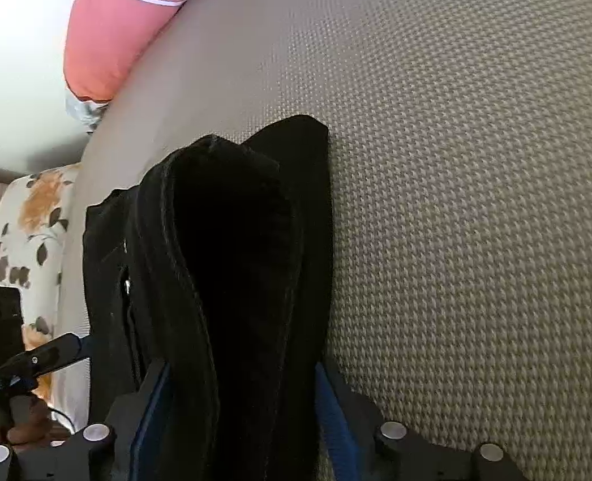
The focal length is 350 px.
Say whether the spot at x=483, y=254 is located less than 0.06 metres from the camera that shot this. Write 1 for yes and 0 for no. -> 0
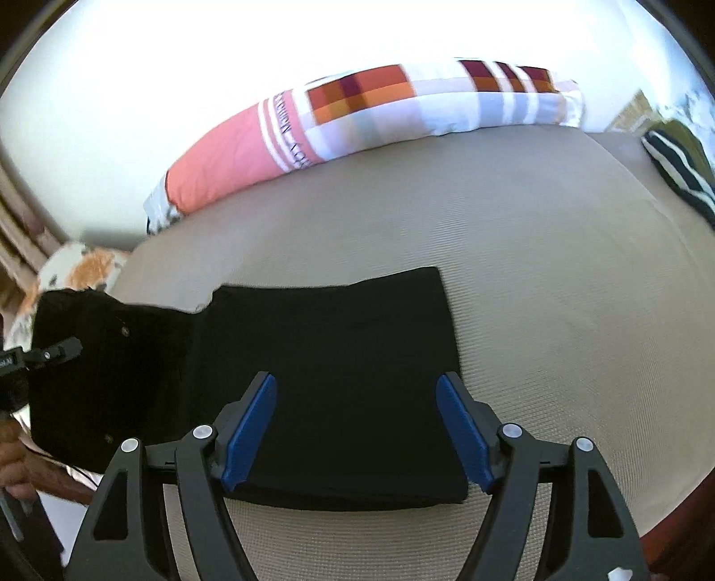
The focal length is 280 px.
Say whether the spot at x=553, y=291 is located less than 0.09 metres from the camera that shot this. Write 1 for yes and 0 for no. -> 0
